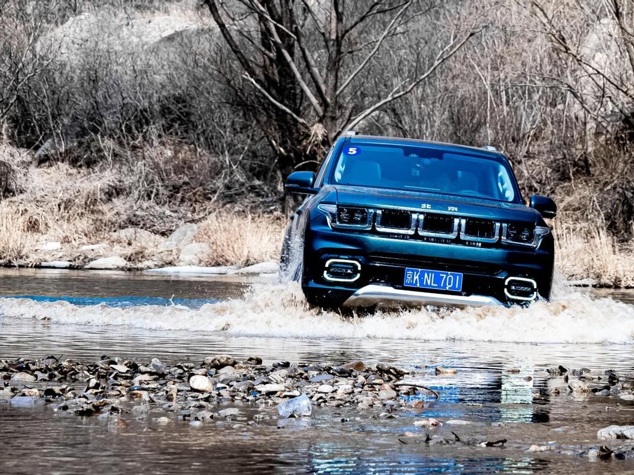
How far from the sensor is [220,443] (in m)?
9.16

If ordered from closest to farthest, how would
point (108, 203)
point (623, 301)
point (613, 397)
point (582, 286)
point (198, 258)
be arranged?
point (613, 397) < point (623, 301) < point (582, 286) < point (198, 258) < point (108, 203)

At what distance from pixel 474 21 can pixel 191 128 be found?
47.6 feet

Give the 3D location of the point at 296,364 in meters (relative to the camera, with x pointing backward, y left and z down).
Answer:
(-14.37, 0.12, 0.78)

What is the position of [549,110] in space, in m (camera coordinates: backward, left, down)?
(-55.97, -5.58, -3.04)

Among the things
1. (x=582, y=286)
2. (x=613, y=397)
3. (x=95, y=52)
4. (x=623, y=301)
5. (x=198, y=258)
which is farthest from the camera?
(x=95, y=52)

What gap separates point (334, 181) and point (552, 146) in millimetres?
33359

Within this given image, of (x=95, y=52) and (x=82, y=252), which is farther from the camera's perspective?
(x=95, y=52)

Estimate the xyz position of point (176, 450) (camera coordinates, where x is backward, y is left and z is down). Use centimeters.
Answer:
(-881, 53, 81)

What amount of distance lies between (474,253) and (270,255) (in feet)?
85.8

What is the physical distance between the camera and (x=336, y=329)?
19.7m

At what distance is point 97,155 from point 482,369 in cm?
5149

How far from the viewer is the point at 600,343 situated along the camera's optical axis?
63.6 feet

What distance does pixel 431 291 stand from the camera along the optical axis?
19.4m

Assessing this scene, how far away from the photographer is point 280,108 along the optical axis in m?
57.1

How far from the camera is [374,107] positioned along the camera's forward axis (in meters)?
51.7

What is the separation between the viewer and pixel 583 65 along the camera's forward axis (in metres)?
43.5

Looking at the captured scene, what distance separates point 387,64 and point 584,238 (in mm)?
22132

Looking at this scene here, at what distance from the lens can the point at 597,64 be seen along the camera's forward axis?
155 ft

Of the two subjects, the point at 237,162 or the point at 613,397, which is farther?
the point at 237,162

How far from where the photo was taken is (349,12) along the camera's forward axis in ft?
224

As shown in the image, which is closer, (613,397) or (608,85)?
(613,397)

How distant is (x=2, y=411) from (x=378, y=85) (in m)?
56.8
